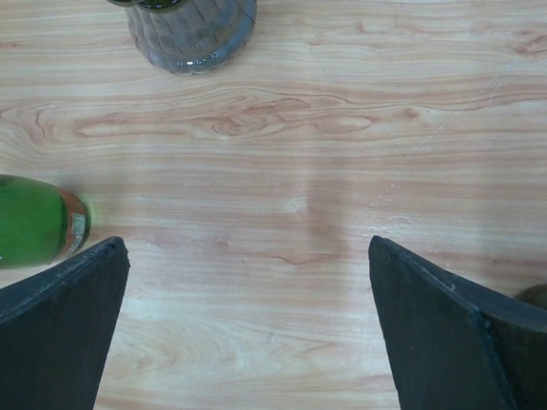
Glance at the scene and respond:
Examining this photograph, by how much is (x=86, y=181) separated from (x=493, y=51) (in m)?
0.353

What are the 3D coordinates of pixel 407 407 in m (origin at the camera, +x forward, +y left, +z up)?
(0.116, -0.037, -0.056)

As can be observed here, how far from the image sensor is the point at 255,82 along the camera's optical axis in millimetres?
343

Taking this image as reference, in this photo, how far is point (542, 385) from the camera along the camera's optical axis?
6.3cm

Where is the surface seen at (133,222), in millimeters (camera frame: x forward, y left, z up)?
(342, 120, -15)

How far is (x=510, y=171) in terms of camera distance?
1.043ft

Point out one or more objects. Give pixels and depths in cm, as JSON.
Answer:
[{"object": "table", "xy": [381, 133], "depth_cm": 32.9}]

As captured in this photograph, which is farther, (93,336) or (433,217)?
(433,217)

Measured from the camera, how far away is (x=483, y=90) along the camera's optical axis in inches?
12.81

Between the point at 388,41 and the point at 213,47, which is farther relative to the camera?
the point at 388,41

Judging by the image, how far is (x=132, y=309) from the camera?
1.100 ft

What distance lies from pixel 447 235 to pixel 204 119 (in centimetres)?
21.5

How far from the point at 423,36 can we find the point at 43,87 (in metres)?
0.337

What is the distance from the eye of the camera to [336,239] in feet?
1.067

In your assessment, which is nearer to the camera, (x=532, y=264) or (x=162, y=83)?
(x=532, y=264)

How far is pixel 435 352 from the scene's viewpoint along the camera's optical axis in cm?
9.8

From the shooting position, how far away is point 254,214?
333mm

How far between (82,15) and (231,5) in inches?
6.45
